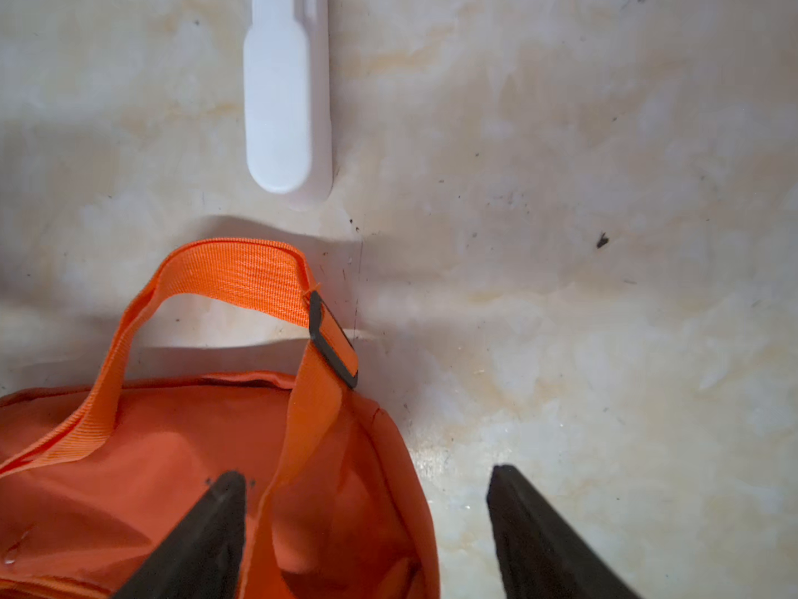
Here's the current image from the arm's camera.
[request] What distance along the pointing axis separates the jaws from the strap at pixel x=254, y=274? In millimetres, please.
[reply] ~124 millimetres.
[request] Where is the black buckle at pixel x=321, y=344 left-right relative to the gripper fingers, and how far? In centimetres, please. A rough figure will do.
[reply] 2 centimetres left.
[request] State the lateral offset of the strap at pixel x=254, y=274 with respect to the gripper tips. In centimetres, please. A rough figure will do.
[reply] 6 centimetres left.
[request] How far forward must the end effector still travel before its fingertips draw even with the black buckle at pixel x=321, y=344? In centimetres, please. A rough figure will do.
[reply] ~7 centimetres.
